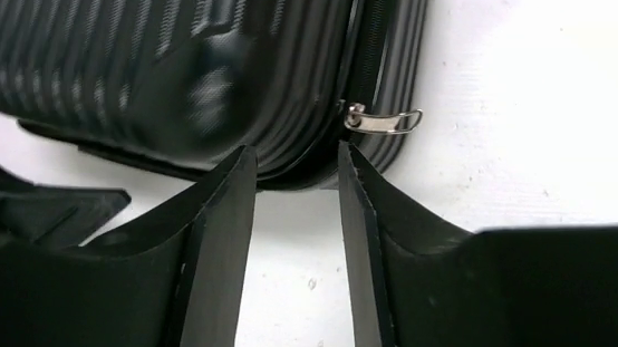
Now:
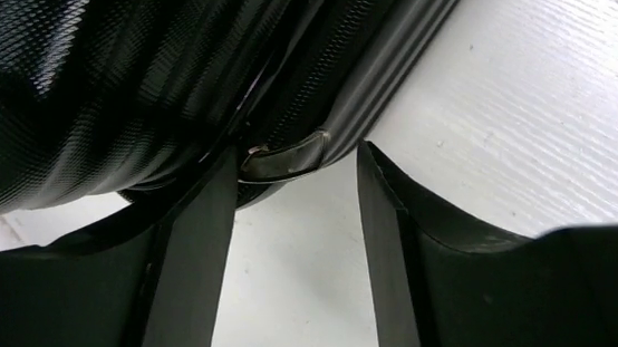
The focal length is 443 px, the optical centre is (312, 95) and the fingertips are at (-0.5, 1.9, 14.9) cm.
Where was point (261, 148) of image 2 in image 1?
[354, 103]
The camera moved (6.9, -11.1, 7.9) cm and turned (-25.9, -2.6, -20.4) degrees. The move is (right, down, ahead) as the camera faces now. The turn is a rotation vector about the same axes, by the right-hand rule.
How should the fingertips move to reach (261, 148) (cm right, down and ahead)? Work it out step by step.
In image 1: (354, 103)
Lens distortion: small
Corrected for the turn = (354, 103) rotated by (25.9, 2.6, 20.4) degrees = (411, -86)
Parallax in y = -86 - 148 = -234 px
Pixels from centre = -86 - 95 = -181 px
Depth = (focal length × move down - pixels from centre × move ahead) / parallax = (443 × (-11.1) - (-181) × 7.9) / (-234) = (-4917.3 - (-1429.9)) / (-234) = -3487.4 / (-234) = 14.9 cm
Right of the camera = (x - centre x) × depth / focal length = (261 - 312) × 14.9 / 443 = -1.7 cm
Down from the camera = (y - centre y) × depth / focal length = (148 - 95) × 14.9 / 443 = 1.8 cm
Offset = (right, down, depth) - fingertips = (-1.7, 1.8, 14.9) - (-0.5, 1.9, 14.9) = (-1.2, -0.1, 0.0) cm
Between the fingers? yes
